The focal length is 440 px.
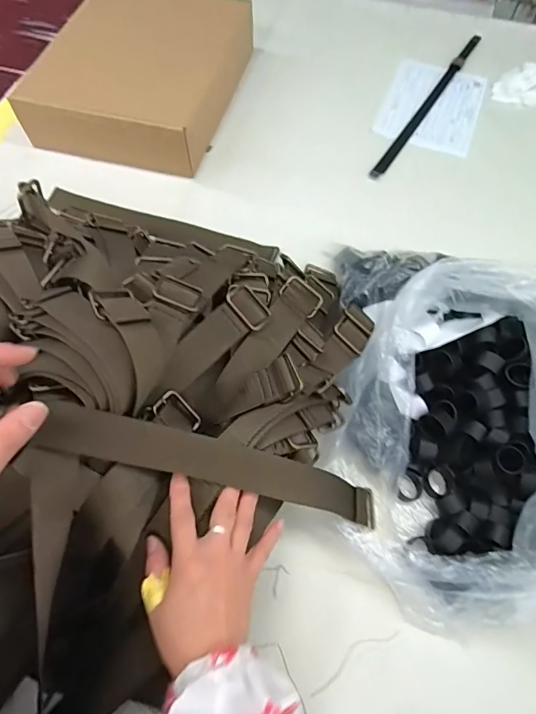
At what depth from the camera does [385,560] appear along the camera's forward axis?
1.281 ft

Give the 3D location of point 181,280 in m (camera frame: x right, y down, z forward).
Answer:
(-0.081, -0.072, 0.408)

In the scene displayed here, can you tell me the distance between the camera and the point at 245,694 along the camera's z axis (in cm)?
27.0

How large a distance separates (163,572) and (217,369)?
17.4 centimetres

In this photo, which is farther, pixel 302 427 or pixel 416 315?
pixel 416 315

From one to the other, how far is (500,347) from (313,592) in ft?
1.024

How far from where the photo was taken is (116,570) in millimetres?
335

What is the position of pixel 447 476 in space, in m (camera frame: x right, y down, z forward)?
(0.186, 0.123, 0.451)

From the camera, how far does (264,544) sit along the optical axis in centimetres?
36.7

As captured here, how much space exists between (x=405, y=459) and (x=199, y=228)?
0.391 meters

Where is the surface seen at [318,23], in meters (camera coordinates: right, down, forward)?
(0.089, -0.595, 0.779)

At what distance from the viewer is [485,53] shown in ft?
2.588

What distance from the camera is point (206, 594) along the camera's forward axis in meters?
0.300

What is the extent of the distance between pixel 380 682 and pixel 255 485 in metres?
0.217

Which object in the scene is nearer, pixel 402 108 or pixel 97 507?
pixel 97 507

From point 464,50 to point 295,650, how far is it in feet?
3.138

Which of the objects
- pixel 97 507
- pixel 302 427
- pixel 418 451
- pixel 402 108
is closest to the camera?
pixel 97 507

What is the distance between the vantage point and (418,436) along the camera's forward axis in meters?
0.441

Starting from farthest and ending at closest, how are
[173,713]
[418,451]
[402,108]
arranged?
1. [402,108]
2. [418,451]
3. [173,713]

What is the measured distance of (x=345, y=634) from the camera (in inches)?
16.03

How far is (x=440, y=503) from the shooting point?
0.437 meters

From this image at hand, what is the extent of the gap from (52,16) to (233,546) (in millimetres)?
993

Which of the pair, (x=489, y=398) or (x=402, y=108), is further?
(x=402, y=108)
